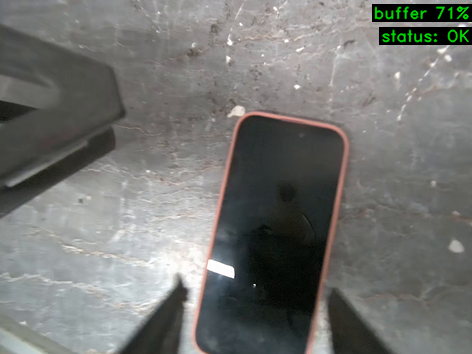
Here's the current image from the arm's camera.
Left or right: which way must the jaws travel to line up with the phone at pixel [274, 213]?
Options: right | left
right
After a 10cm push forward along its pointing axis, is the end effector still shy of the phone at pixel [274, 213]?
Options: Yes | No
No
